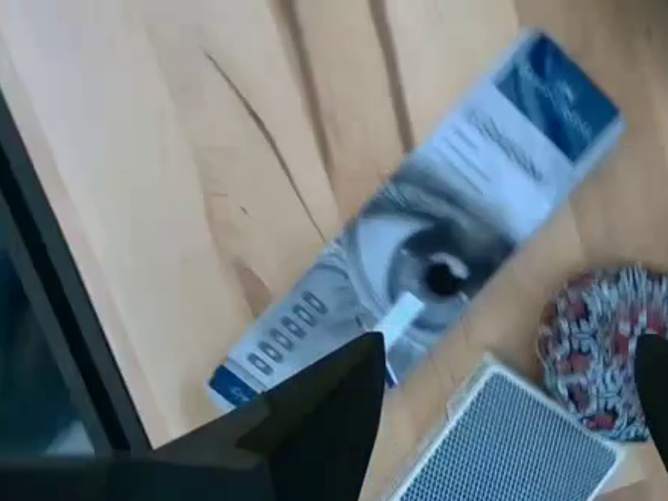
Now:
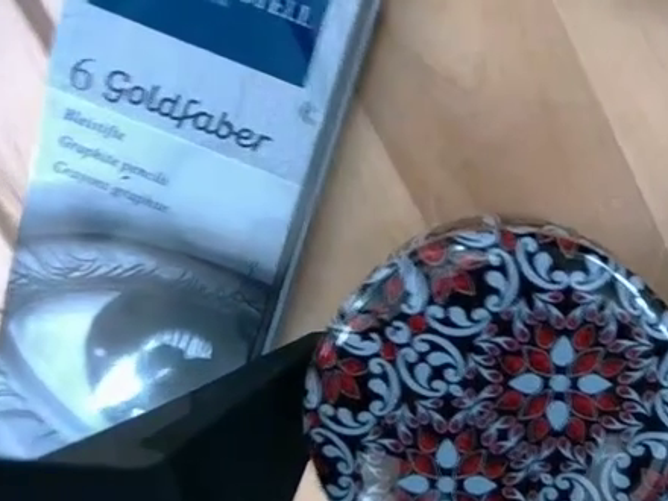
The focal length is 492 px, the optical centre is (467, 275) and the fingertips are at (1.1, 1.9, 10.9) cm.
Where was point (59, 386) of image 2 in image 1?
[369, 265]
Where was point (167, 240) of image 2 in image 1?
[476, 211]
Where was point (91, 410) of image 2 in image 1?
[384, 285]
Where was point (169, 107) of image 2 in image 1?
[506, 144]
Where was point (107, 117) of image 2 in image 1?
[475, 138]
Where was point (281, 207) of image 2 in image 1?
[540, 213]
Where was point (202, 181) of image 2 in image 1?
[507, 187]
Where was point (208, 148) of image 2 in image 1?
[517, 170]
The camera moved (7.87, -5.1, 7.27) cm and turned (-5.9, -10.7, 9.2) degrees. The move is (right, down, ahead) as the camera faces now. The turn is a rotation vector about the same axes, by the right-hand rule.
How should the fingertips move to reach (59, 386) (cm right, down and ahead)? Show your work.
In image 1: (369, 265)
Lens distortion: small
Without the rotation = (369, 265) rotated by (5.9, 10.7, -9.2) degrees = (457, 223)
Disparity in x = 457 - 59 = 398 px
Pixels from centre = 457 - 467 = -10 px
Depth = (focal length · move right - pixels from centre · move ahead) / disparity = (492 · 7.87 - (-10) · 7.27) / 398 = (3872.04 - (-72.7)) / 398 = 3944.74 / 398 = 9.9 cm
Right of the camera = (x - centre x) · depth / focal length = (59 - 467) · 9.9 / 492 = -8.2 cm
Down from the camera = (y - centre y) · depth / focal length = (386 - 275) · 9.9 / 492 = 2.2 cm
From the fingertips = (right, down, depth) - fingertips = (-8.2, 2.2, 9.9) - (1.1, 1.9, 10.9) = (-9.3, 0.3, -1.0) cm
Between the fingers? no
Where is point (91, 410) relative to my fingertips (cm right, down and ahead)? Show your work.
In image 1: (384, 285)
Lens distortion: small
Without the rotation = (384, 285) rotated by (5.9, 10.7, -9.2) degrees = (475, 240)
Disparity in x = 475 - 91 = 384 px
Pixels from centre = 475 - 467 = 8 px
Depth = (focal length · move right - pixels from centre · move ahead) / disparity = (492 · 7.87 - 8 · 7.27) / 384 = (3872.04 - 58.16) / 384 = 3813.88 / 384 = 9.9 cm
Right of the camera = (x - centre x) · depth / focal length = (91 - 467) · 9.9 / 492 = -7.6 cm
Down from the camera = (y - centre y) · depth / focal length = (410 - 275) · 9.9 / 492 = 2.7 cm
From the fingertips = (right, down, depth) - fingertips = (-7.6, 2.7, 9.9) - (1.1, 1.9, 10.9) = (-8.7, 0.8, -1.0) cm
Between the fingers? no
